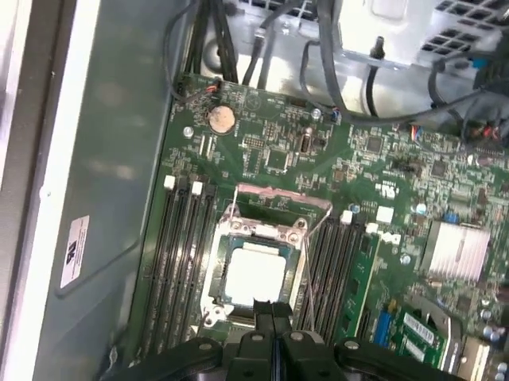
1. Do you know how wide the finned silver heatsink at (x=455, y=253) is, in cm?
4.9 cm.
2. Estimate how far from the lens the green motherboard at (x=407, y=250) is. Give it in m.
0.264 m.
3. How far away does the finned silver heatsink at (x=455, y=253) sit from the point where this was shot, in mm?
256 mm.
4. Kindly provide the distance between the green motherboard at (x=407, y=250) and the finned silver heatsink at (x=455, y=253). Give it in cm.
3.7 cm.
